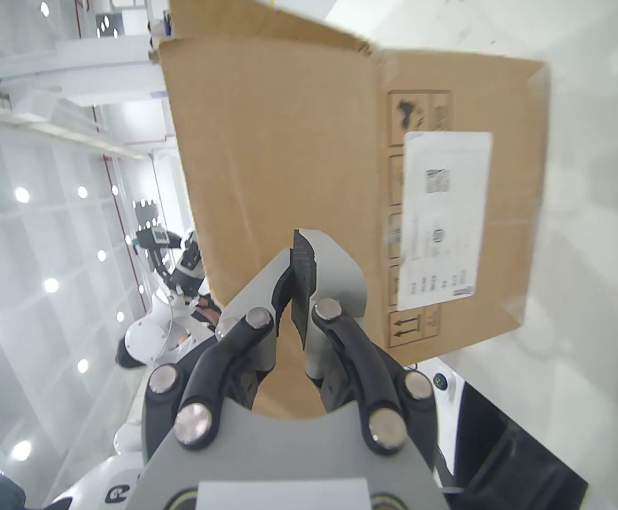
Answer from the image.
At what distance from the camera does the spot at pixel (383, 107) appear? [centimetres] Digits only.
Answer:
15.9
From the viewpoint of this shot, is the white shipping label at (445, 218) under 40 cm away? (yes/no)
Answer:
yes
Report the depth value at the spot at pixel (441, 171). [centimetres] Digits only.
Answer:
18.2
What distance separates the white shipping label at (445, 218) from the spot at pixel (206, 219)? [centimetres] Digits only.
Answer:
16.8
